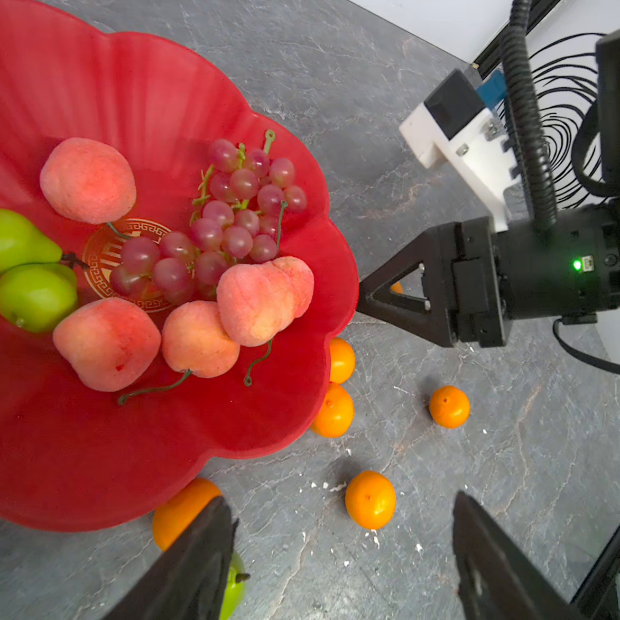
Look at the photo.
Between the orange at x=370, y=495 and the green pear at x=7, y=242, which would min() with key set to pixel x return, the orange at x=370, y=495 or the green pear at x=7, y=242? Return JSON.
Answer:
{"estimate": "the green pear"}
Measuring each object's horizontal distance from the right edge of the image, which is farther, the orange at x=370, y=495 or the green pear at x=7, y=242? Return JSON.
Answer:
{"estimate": "the green pear"}
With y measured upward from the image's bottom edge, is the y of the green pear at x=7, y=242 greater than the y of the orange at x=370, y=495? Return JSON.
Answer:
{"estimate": "yes"}
